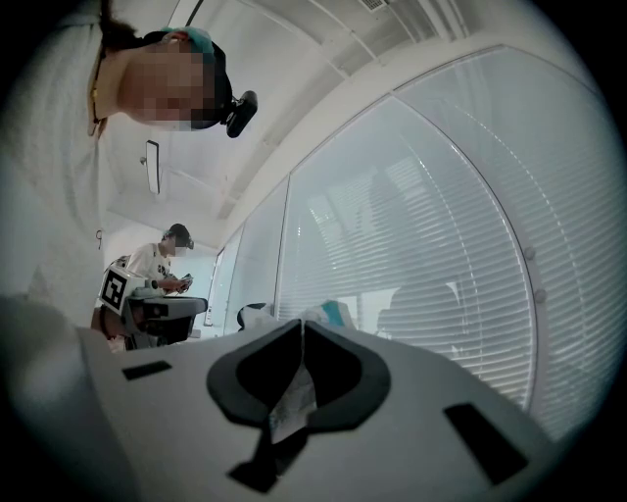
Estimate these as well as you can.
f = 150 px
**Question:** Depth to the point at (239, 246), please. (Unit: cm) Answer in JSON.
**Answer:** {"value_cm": 192.7}

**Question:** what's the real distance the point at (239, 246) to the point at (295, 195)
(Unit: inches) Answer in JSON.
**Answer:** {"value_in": 47.6}

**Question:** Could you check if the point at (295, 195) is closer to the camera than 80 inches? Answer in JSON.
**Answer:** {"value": true}

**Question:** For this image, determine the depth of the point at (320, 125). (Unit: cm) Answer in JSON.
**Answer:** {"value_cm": 122.6}

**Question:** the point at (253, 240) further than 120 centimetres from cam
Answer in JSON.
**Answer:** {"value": true}

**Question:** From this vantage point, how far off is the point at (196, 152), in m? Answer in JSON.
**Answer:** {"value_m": 1.932}

